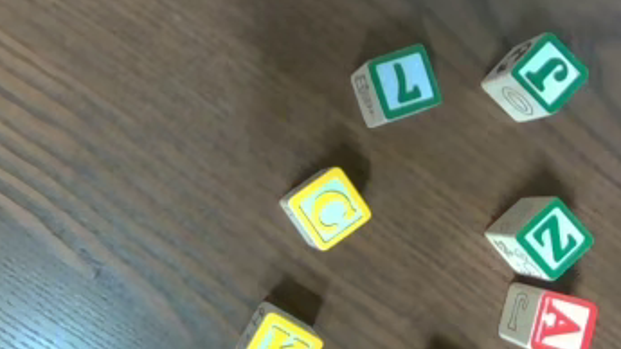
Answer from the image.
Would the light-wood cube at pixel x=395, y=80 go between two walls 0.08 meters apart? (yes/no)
yes

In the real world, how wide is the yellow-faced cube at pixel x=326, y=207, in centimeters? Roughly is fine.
~3 centimeters

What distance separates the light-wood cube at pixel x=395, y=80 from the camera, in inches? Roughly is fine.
~11 inches

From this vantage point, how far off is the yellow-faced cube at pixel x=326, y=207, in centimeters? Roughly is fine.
~27 centimeters

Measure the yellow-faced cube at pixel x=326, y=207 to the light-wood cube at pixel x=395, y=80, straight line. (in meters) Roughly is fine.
~0.07 meters

